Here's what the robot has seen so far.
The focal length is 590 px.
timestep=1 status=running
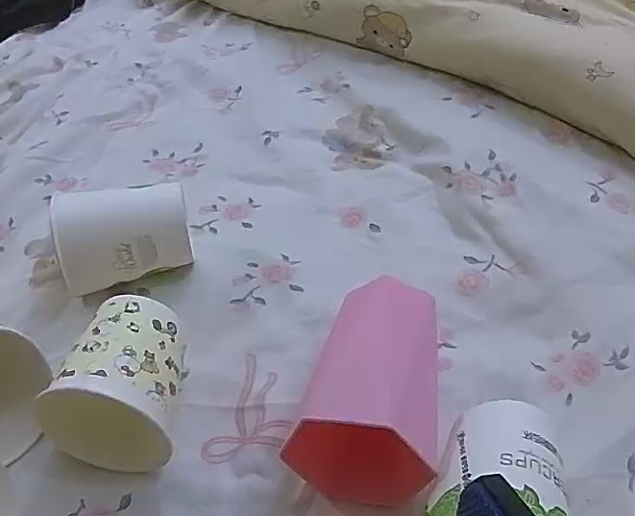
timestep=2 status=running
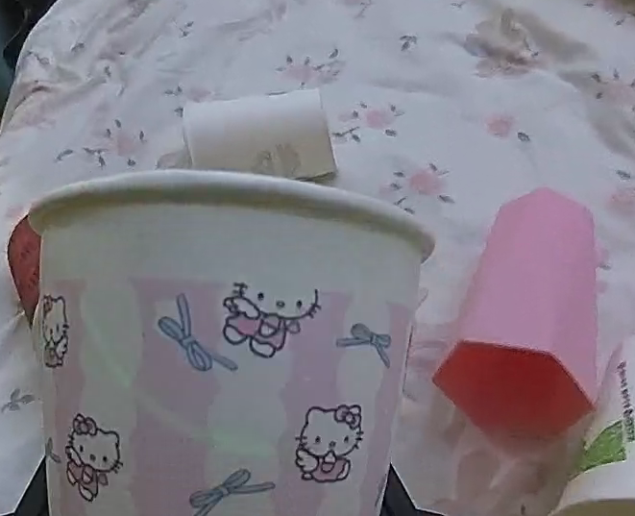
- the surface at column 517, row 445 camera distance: 23.8 cm.
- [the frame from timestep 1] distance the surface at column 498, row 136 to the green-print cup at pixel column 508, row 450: 28.1 cm.
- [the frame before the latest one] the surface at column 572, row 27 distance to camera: 43.2 cm.
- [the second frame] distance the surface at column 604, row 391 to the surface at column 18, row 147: 48.6 cm.
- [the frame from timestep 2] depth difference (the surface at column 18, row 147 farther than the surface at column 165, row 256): 40.1 cm.
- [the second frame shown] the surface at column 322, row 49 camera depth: 46.4 cm.
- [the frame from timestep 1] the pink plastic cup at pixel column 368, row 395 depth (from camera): 23.4 cm.
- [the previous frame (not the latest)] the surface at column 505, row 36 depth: 44.0 cm.
